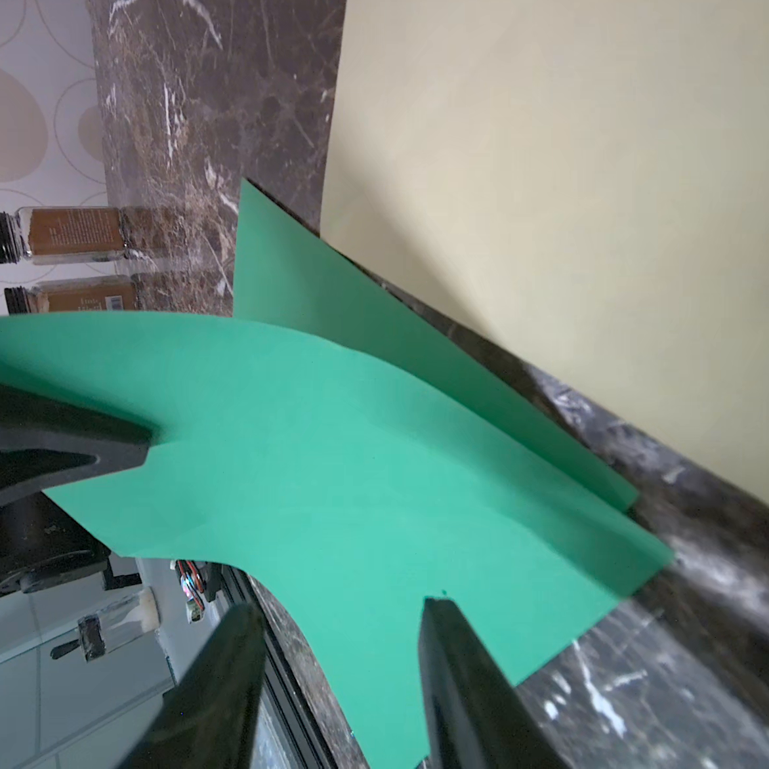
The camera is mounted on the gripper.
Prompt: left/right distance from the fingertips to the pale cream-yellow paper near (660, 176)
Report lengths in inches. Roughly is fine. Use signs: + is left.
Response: -2

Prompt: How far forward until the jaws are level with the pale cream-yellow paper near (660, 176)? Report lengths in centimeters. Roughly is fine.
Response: 2

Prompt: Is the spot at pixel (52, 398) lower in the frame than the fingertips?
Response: No.

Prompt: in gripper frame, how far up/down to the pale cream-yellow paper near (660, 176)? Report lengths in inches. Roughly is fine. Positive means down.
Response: -3

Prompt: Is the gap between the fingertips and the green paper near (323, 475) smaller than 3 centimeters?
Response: No.

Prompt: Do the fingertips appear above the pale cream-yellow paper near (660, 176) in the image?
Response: No.

